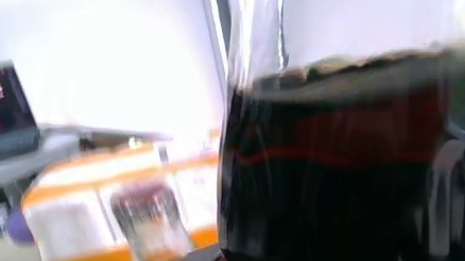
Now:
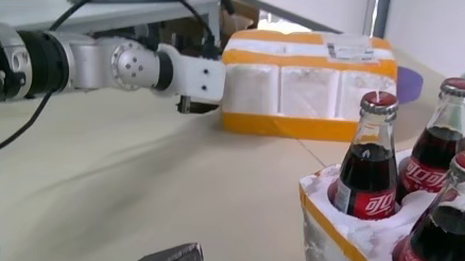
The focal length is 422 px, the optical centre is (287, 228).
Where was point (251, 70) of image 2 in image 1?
[58, 207]
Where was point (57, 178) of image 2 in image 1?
out of view
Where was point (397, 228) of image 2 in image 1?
out of view
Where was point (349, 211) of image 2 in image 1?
out of view
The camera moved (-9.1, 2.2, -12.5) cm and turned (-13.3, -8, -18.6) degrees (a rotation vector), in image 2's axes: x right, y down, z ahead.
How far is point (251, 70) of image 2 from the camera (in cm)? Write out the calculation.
Match in image 1: (58, 207)
Lens distortion: small
Corrected for the turn = (58, 207) rotated by (13.3, 8, 18.6) degrees = (152, 48)
Parallax in x = 152 - 251 = -99 px
Pixels from centre = 152 - 287 = -135 px
Depth = (focal length * move right - pixels from centre * move ahead) / parallax = (422 * (-9.1) - (-135) * (-12.5)) / (-99) = (-3840.2 - 1687.5) / (-99) = -5527.7 / (-99) = 55.8 cm
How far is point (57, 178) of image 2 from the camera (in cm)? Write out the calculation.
Match in image 1: out of view, so can't triangulate
Depth by eye ≈ 51.3 cm
